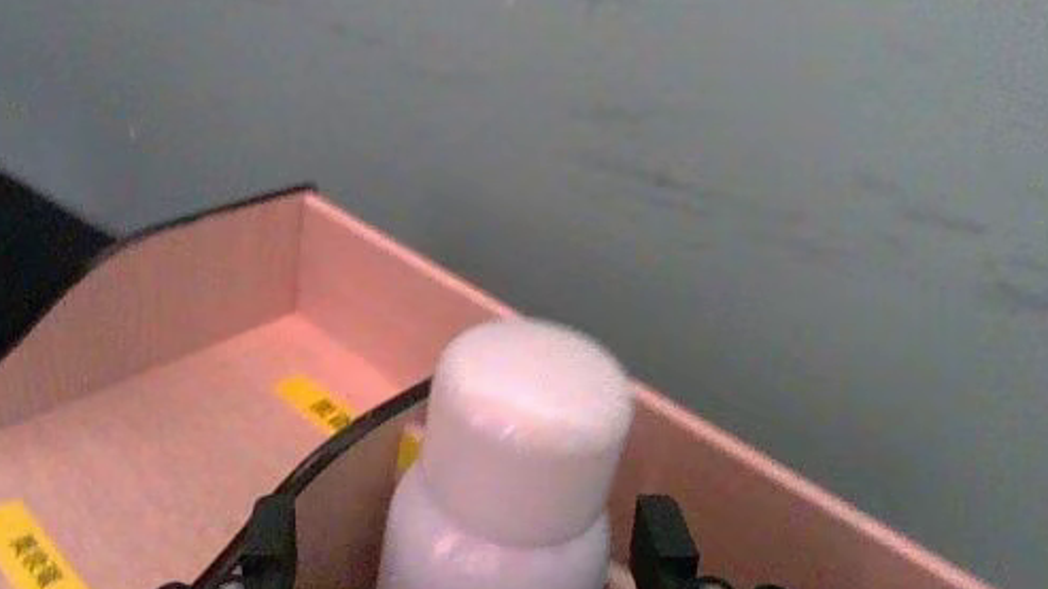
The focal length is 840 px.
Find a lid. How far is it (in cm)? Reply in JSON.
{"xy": [528, 409], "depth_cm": 13.5}
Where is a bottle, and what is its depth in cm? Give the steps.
Location: (496, 558)
Opposite edges: (392, 500), (608, 535)
Size in the image = √((608 - 392)² + (535 - 500)²) = 219 px
Real size ≈ 4.1 cm
Distance from the camera = focal length · real size / size in the image = 840 · 4.1 / 219 = 15.7 cm
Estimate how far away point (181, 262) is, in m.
0.290
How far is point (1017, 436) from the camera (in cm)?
26.8
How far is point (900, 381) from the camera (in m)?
0.284
